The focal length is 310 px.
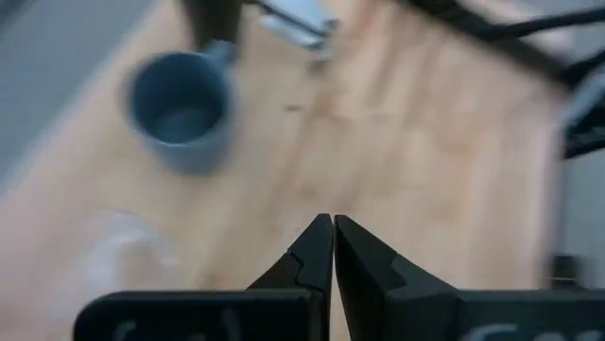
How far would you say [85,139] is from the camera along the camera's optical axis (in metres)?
0.30

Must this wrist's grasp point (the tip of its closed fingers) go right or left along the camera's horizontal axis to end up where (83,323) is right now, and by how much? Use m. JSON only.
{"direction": "left", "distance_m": 0.036}

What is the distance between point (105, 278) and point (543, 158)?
0.73 meters

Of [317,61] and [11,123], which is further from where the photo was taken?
[11,123]

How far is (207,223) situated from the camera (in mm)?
304

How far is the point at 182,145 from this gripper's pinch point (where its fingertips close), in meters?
0.17

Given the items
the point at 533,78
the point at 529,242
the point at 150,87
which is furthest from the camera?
the point at 533,78

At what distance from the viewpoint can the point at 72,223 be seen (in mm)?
279

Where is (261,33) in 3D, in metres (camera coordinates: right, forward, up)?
(-0.056, 0.389, 0.178)

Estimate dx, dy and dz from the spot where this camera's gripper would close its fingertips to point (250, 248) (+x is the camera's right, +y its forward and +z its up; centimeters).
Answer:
(-6.4, 19.6, -5.6)

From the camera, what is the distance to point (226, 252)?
11.80 inches

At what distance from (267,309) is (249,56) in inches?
14.96

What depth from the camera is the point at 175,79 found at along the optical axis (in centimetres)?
26.7

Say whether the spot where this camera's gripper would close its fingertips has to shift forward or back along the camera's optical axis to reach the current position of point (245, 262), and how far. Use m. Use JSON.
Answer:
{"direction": "forward", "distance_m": 0.191}

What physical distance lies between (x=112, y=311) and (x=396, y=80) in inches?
21.29

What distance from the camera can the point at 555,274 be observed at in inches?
20.32

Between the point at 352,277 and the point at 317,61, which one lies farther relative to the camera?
the point at 317,61

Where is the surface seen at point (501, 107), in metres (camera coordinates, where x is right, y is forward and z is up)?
(0.391, 0.606, 0.132)

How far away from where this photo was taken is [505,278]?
49.4cm

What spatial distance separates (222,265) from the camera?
0.29m

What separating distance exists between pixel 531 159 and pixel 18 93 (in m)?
1.54

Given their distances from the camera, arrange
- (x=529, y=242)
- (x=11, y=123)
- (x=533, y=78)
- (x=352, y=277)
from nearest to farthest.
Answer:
(x=352, y=277)
(x=529, y=242)
(x=533, y=78)
(x=11, y=123)

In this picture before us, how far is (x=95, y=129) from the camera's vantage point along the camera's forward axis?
0.997ft

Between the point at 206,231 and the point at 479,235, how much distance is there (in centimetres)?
44.6

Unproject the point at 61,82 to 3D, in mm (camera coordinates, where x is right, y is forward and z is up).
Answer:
(-888, 1105, 331)

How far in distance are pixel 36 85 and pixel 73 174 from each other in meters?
1.13

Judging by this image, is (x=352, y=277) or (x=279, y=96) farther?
(x=279, y=96)
